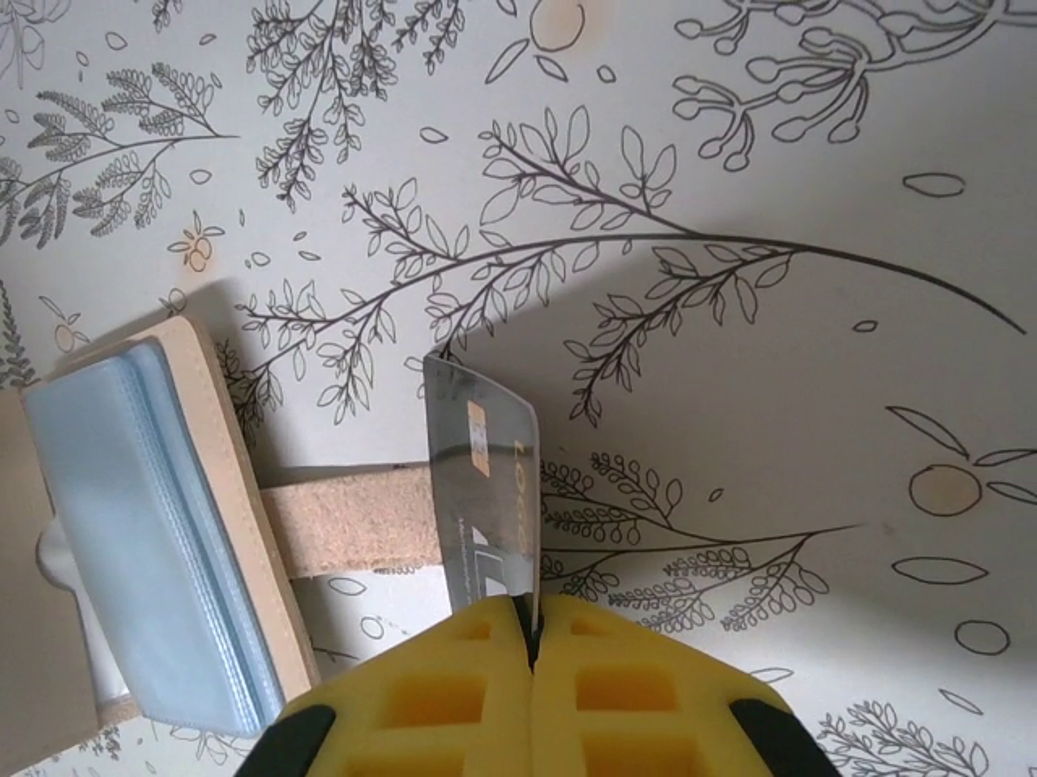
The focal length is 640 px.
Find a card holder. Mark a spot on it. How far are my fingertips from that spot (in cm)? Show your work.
Where the fingertips would meet: at (531, 628), depth ~ 9.3 cm
Card holder: at (135, 505), depth ~ 14.9 cm
Ahead = object depth - fingertip depth = 14.9 - 9.3 = 5.6 cm
Right of the fingertips ~ -9.3 cm
Down from the fingertips ~ -0.8 cm
Distance = sqrt(ahead**2 + right**2 + down**2) = sqrt(5.6**2 + (-9.3)**2 + (-0.8)**2) = 10.9 cm
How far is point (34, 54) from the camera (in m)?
0.153
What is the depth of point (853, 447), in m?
0.092
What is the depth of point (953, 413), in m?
0.086
